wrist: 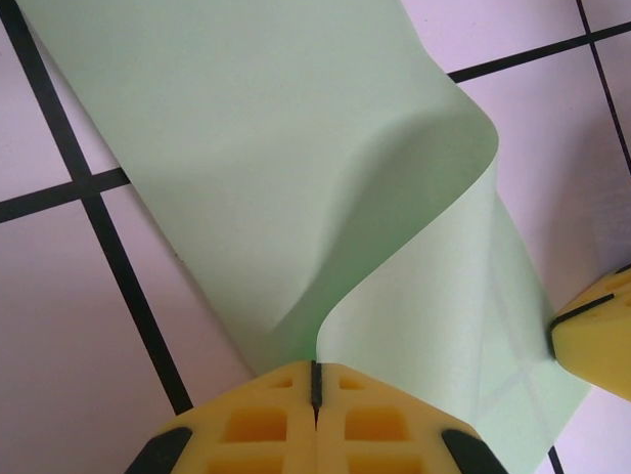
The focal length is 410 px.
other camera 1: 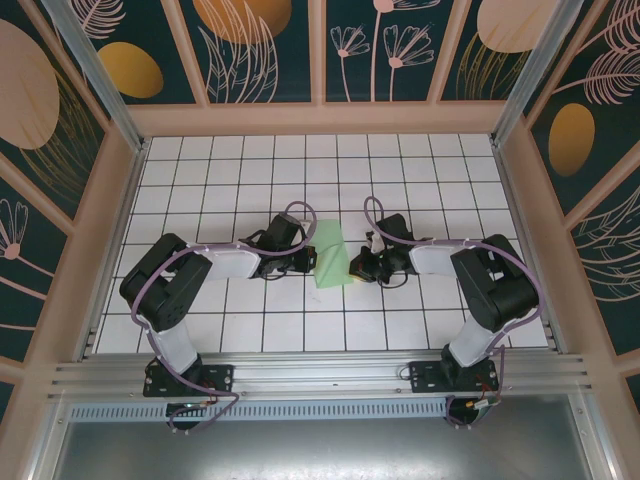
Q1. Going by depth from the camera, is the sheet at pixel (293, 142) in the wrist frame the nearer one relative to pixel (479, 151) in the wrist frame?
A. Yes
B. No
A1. A.

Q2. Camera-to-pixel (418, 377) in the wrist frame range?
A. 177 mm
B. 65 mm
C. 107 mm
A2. C.

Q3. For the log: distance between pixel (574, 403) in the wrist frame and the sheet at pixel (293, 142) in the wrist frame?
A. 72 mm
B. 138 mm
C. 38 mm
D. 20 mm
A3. B.

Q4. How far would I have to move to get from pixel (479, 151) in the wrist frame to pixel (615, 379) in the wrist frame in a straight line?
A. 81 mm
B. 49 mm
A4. A.

